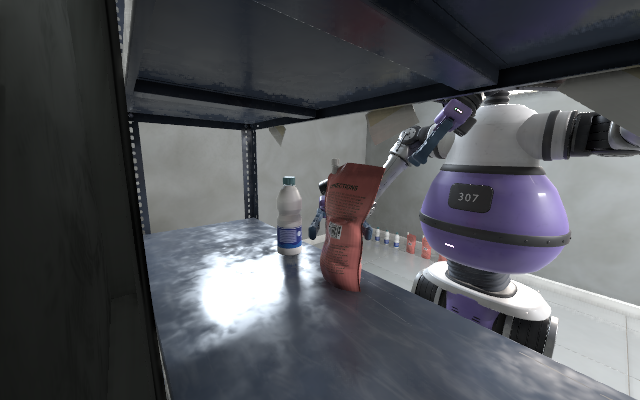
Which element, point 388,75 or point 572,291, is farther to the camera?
point 572,291

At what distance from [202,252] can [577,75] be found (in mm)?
763

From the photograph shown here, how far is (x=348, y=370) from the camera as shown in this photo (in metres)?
0.297

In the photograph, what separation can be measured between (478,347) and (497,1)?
39.6 cm

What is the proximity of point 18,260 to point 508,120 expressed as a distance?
44.95 inches

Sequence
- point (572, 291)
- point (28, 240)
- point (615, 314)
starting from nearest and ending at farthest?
point (28, 240) → point (615, 314) → point (572, 291)

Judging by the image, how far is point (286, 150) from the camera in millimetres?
2758

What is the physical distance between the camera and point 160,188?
204.3cm

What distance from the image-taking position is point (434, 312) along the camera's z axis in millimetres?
410

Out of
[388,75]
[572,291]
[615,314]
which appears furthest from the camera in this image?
[572,291]

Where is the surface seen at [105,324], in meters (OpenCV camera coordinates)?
(-1.260, 0.731, 1.422)

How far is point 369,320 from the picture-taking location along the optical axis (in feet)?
1.272

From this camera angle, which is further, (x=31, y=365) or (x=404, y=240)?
(x=404, y=240)

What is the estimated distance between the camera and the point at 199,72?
14.09 inches

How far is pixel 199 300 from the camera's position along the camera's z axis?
434 mm

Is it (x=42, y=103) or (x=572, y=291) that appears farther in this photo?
(x=572, y=291)

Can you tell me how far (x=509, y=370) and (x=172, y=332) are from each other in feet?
1.493

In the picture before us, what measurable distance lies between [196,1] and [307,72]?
18.0 centimetres

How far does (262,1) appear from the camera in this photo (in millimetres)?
157

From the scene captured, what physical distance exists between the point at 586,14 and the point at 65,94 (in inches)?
66.90

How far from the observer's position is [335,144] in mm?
3215

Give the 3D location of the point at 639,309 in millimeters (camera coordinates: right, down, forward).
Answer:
(2352, 806, 1782)

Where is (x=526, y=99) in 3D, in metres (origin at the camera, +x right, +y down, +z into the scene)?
(1.841, -0.896, 2.158)
